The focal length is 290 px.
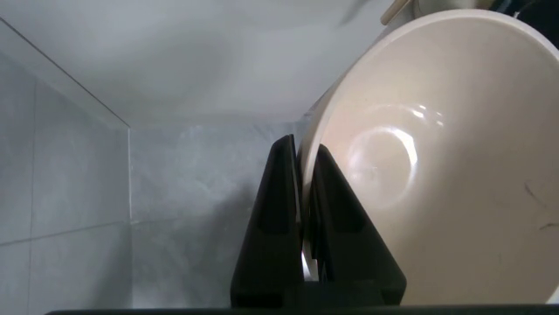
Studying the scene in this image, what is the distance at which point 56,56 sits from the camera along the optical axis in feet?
1.096

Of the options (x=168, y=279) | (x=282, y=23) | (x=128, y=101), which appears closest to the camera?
(x=282, y=23)

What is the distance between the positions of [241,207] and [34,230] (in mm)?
473

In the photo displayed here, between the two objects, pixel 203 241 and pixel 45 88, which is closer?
pixel 45 88

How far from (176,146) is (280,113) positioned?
0.981 ft

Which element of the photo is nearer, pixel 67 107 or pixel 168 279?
pixel 67 107

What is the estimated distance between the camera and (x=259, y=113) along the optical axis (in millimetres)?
652

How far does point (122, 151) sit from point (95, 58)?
38.2 centimetres

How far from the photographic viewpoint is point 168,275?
0.716m

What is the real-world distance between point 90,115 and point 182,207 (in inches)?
12.64

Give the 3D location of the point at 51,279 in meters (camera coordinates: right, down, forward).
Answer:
(-0.310, 0.161, 0.386)

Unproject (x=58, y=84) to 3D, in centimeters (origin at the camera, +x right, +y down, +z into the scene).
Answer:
(-30.9, -10.8, 39.7)

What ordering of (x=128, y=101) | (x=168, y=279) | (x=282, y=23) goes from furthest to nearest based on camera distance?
(x=168, y=279), (x=128, y=101), (x=282, y=23)

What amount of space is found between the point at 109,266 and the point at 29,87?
0.379 m

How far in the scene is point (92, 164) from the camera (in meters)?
0.517

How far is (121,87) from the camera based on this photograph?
0.428m

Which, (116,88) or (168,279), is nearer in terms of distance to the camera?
(116,88)

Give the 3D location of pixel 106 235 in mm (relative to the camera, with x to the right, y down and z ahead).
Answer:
(-345, 149, 569)

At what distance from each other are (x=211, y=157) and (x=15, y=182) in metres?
0.468

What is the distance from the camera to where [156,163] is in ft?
2.432

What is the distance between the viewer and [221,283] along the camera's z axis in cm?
74.0

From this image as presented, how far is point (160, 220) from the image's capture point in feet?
2.389

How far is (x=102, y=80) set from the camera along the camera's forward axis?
0.400 metres
